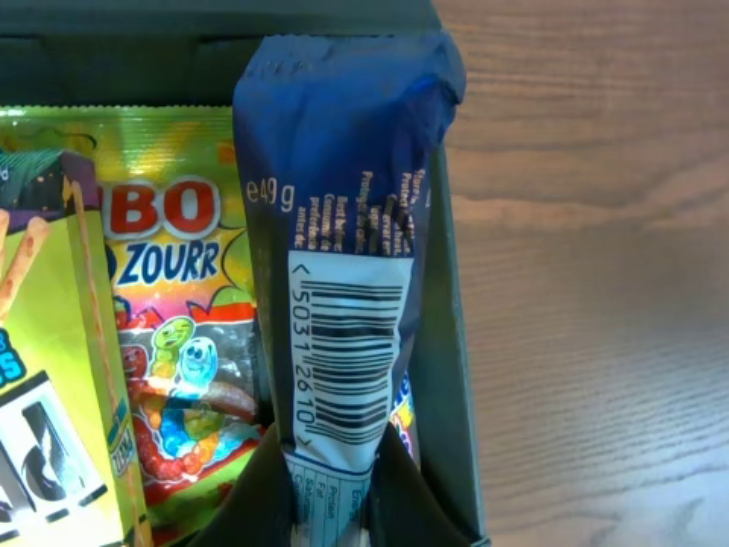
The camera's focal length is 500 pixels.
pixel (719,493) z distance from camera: 13.8 inches.
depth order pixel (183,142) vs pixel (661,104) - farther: Pixel (661,104).
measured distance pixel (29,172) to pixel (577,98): 11.1 inches.
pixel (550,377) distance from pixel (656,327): 3.5 inches.
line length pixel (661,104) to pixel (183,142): 11.6 inches.
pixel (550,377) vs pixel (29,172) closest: Pixel (29,172).
